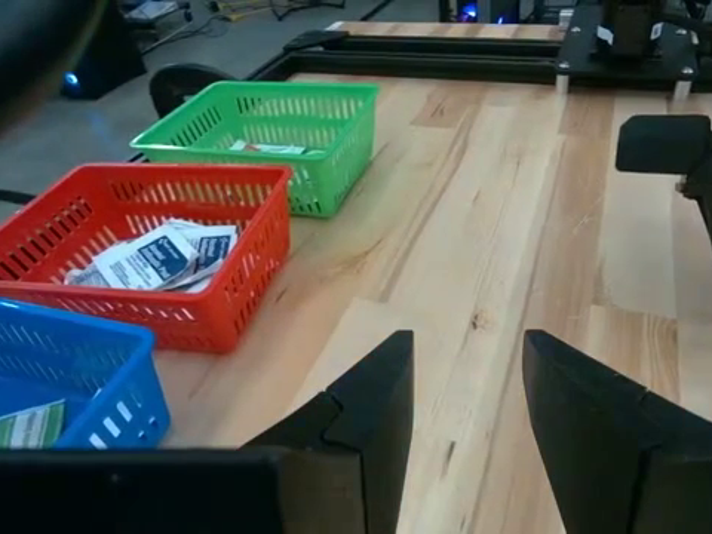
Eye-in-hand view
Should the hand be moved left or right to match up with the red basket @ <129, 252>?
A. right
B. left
B
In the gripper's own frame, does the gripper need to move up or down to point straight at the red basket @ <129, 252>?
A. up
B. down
B
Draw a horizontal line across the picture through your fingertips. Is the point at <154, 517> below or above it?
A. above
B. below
B
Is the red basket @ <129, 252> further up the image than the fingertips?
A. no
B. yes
B
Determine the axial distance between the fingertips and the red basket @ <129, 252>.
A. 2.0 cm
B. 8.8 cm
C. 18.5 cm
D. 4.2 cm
C
